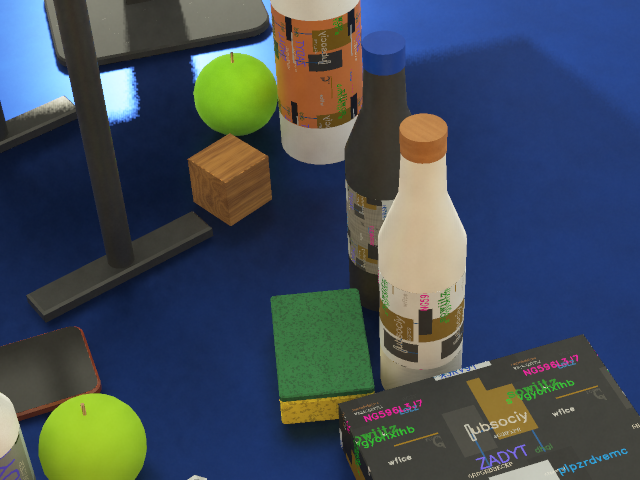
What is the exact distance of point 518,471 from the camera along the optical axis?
0.843m

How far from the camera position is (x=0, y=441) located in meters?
0.822

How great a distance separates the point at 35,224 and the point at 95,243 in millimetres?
62

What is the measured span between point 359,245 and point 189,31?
0.430 metres

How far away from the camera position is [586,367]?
35.75 inches

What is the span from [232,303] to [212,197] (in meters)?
0.112

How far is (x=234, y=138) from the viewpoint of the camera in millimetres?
1119

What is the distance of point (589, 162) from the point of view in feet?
3.772

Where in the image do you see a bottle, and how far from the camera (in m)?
(421, 263), 0.854 m

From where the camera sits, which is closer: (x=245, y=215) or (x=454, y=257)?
(x=454, y=257)

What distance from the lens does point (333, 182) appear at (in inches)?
45.06

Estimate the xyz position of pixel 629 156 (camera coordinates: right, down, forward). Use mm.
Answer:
(275, -74, 1153)

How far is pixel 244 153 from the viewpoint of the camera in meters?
1.102

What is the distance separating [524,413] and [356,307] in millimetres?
165

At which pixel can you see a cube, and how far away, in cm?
(230,179), 107.7 cm

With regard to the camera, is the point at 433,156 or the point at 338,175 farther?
the point at 338,175

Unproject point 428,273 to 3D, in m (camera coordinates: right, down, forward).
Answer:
(0.072, 0.022, 0.858)

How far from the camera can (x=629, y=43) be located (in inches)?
50.65
